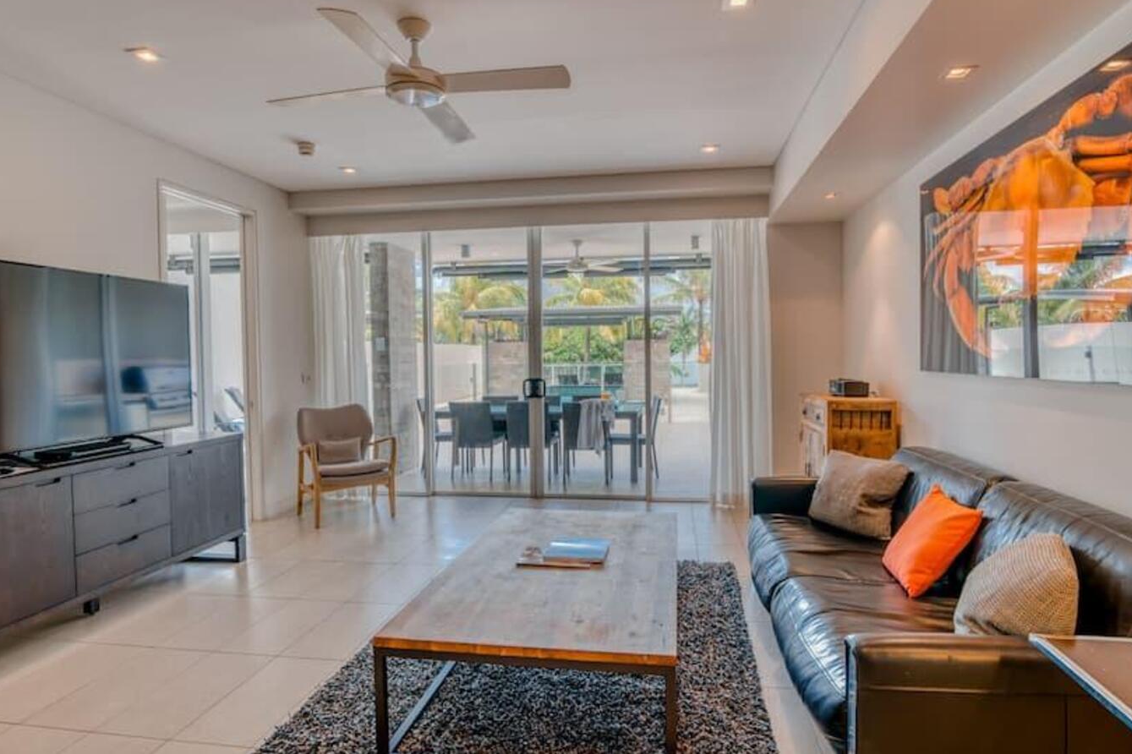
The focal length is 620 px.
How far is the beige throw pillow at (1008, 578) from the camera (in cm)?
172.5
